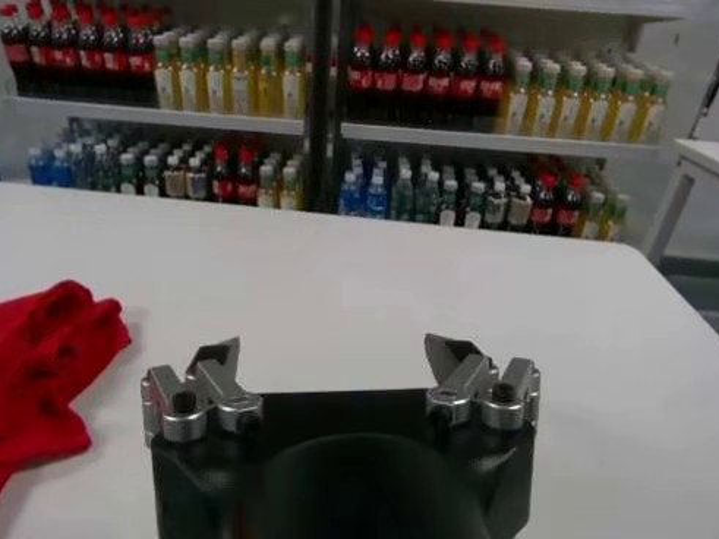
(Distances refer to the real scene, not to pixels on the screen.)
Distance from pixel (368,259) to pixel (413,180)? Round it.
3 feet.
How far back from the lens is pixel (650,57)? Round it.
5 feet.
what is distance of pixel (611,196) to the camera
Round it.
5 feet.
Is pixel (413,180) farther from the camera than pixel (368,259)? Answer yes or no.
Yes.
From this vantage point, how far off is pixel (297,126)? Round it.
4 feet.
